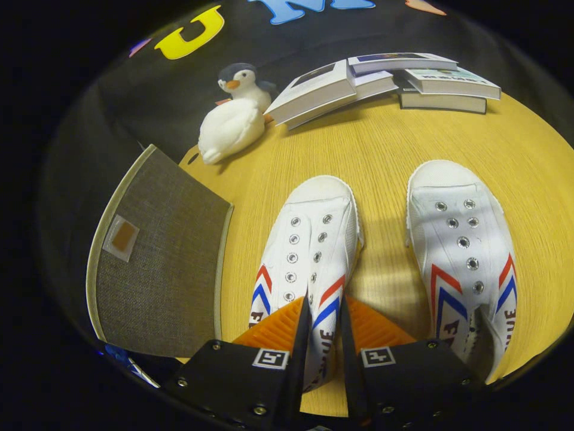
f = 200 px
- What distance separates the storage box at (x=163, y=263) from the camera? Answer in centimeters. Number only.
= 18.1
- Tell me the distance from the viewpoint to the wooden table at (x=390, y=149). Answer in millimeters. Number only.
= 219
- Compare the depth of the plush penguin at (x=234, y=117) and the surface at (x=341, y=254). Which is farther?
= plush penguin at (x=234, y=117)
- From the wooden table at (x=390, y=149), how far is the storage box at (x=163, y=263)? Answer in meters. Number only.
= 0.318
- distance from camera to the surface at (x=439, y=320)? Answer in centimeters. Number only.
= 7.7
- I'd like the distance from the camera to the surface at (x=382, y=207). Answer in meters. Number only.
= 0.187
